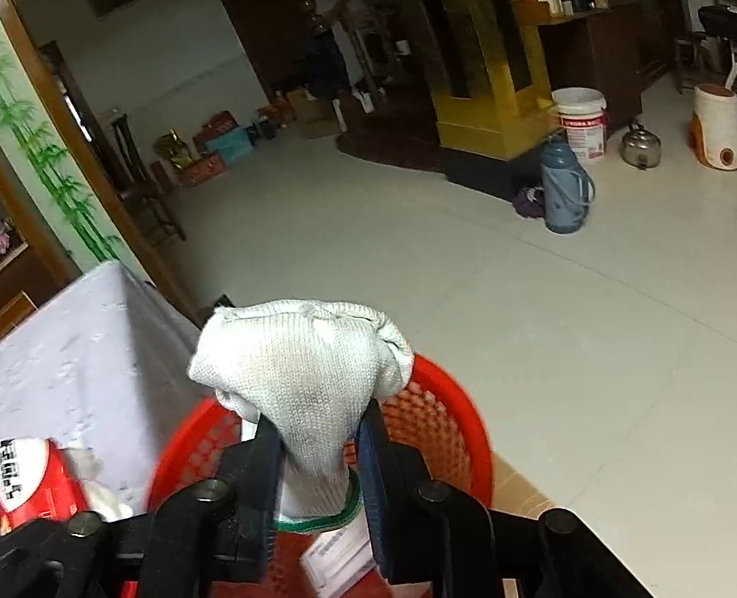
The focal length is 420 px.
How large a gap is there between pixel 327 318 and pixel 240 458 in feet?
0.15

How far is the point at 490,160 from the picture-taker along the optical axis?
1811 mm

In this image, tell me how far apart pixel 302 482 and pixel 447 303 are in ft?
4.61

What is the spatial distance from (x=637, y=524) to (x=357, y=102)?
10.371 ft

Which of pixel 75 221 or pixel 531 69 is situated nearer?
pixel 75 221

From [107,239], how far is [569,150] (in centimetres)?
168.5

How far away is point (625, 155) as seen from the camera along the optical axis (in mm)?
1807

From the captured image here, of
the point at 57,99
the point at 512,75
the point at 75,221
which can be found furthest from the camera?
the point at 512,75

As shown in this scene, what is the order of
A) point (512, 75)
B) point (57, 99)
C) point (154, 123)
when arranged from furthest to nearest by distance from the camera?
1. point (154, 123)
2. point (512, 75)
3. point (57, 99)

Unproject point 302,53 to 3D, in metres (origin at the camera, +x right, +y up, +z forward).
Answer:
(-0.425, 1.783, 2.631)

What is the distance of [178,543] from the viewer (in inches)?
2.24

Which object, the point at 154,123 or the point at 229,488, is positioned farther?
the point at 154,123

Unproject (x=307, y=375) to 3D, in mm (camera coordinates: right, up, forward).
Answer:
(-15, -20, 106)

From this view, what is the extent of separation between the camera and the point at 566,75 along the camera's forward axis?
73.56 inches

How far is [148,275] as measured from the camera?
121.9 centimetres

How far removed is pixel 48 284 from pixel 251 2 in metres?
4.30

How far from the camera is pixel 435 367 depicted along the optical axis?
251mm

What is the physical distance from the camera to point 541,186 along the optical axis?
1743 mm

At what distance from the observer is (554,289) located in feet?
4.49

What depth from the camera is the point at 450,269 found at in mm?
1621

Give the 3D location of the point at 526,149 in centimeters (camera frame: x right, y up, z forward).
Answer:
(75.1, 68.6, 176.4)

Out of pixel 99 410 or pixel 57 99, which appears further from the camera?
pixel 57 99

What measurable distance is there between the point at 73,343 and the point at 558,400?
113.4 centimetres
